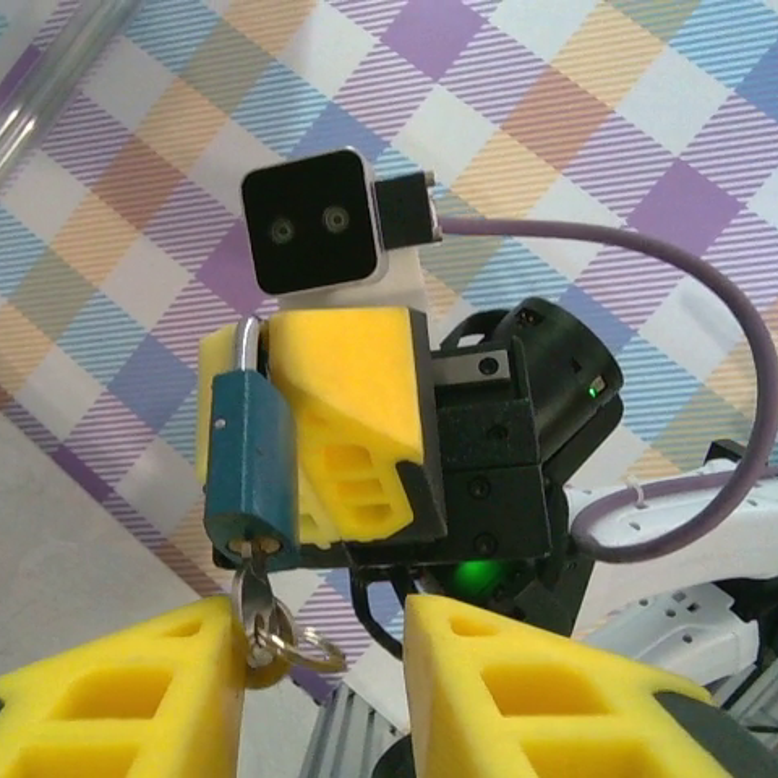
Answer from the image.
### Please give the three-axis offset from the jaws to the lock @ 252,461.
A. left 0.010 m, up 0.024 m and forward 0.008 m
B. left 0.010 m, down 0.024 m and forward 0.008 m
A

